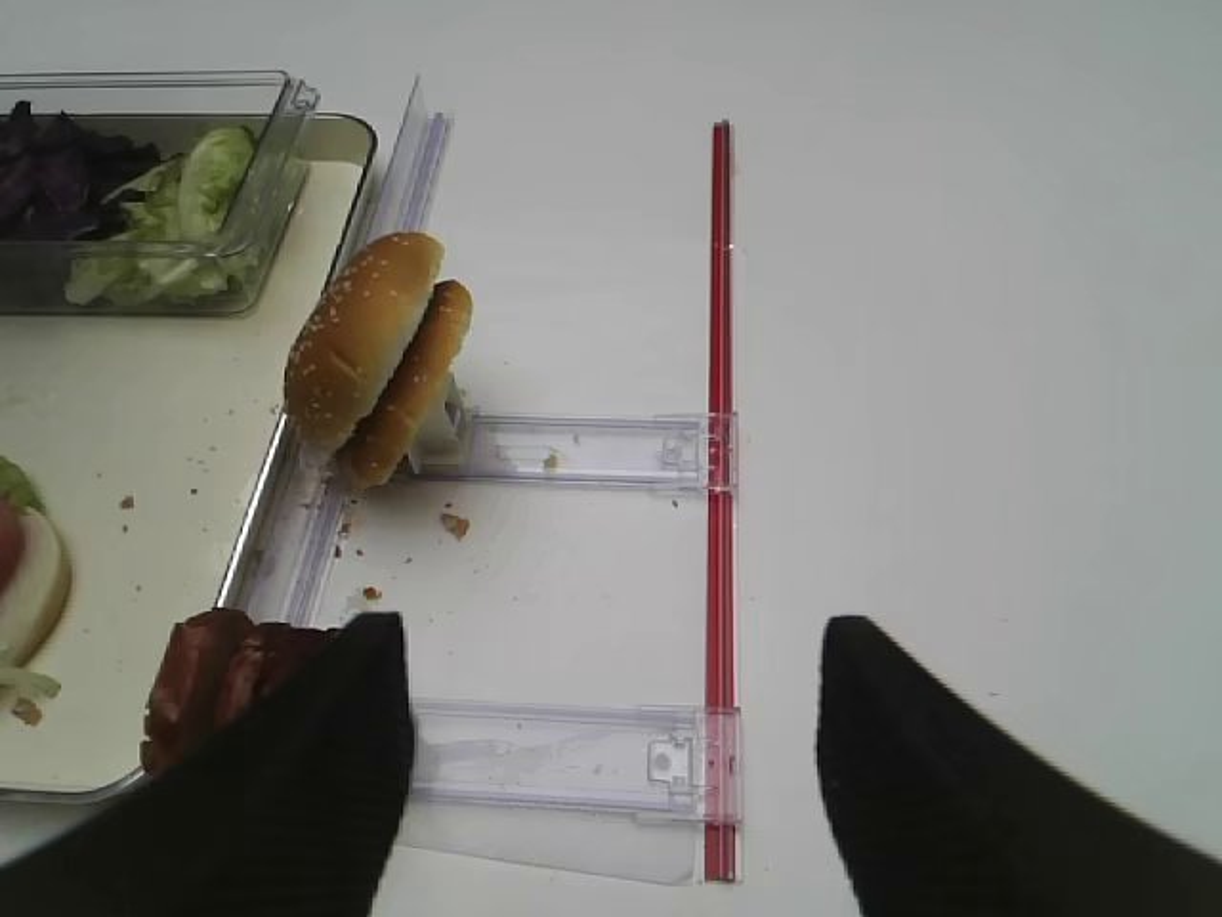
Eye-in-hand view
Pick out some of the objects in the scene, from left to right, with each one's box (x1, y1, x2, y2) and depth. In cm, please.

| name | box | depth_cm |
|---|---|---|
| clear plastic container | [0, 71, 319, 315] | 45.3 |
| beige tray | [0, 117, 376, 799] | 40.7 |
| sesame burger bun | [0, 508, 71, 667] | 34.9 |
| purple lettuce | [0, 101, 160, 241] | 44.8 |
| brown sausage | [0, 499, 25, 594] | 35.0 |
| green lettuce | [0, 457, 44, 514] | 38.9 |
| sandwich | [0, 457, 73, 726] | 35.3 |
| green lettuce | [0, 665, 61, 726] | 34.2 |
| green lettuce | [65, 128, 256, 308] | 44.2 |
| brown sausage | [141, 609, 254, 772] | 27.3 |
| brown sausage | [212, 629, 267, 728] | 28.0 |
| sesame burger bun | [284, 233, 445, 453] | 31.4 |
| sandwich | [284, 233, 474, 489] | 31.6 |
| sesame burger bun | [338, 281, 474, 489] | 33.7 |
| clear plastic shelf divider | [401, 411, 737, 493] | 39.6 |
| clear plastic shelf divider | [412, 699, 741, 823] | 32.2 |
| red strip | [705, 122, 737, 883] | 30.4 |

